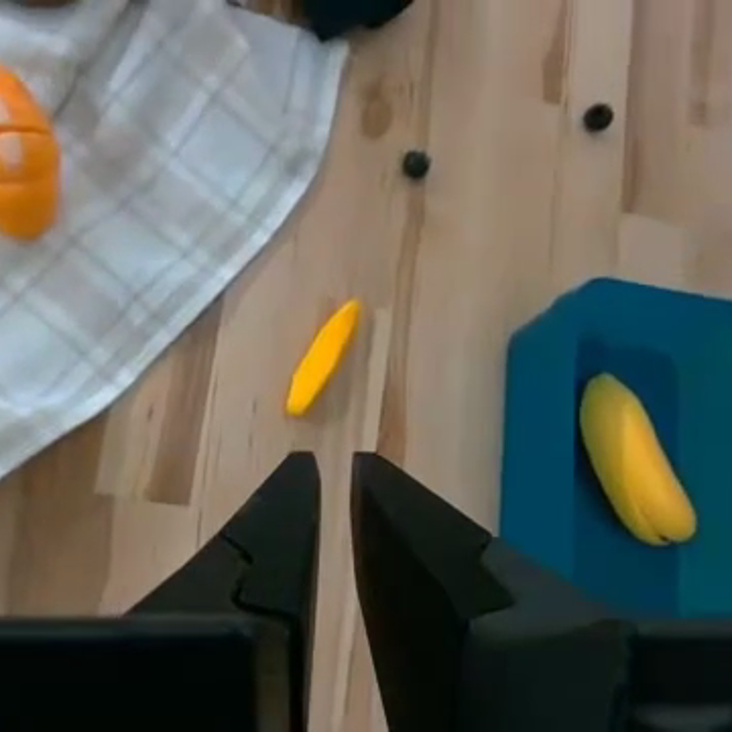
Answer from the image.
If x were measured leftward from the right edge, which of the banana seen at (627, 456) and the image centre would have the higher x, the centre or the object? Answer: The centre
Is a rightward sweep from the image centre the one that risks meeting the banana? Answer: Yes
